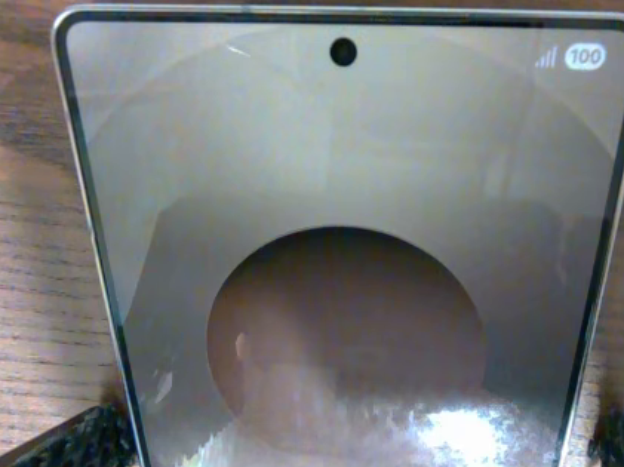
(1) What's the move from fingertips to the phone @ (340, 223), per gripper axis? Round it.
Solution: Left by 0 cm, then up by 5 cm, then forward by 0 cm.
